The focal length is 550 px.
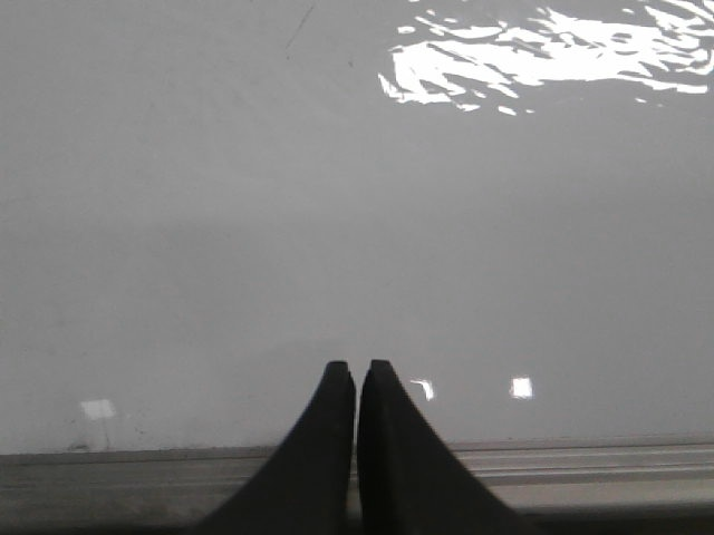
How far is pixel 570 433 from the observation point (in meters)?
0.161

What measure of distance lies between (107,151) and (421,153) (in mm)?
109

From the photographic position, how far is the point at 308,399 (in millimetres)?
169

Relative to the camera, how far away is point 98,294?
182 millimetres

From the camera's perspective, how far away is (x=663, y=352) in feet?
0.565

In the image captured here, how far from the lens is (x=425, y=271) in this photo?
0.182 m

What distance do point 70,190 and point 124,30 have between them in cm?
6.1

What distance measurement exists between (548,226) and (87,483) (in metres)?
0.159

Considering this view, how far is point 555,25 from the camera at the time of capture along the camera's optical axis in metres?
0.200

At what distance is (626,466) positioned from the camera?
148mm

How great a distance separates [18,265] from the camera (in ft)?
0.604

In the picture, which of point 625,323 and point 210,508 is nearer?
point 210,508

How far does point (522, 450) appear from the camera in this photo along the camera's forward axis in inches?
6.05

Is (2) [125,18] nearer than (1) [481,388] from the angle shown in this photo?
No

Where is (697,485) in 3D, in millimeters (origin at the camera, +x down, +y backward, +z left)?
(62, -143, -88)

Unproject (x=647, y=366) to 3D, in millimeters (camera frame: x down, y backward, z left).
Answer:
(37, -171, -89)

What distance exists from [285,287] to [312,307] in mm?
12

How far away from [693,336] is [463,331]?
2.82 inches

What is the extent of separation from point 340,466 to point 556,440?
10.2 cm

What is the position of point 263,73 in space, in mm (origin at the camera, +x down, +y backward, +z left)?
(-62, -198, 34)
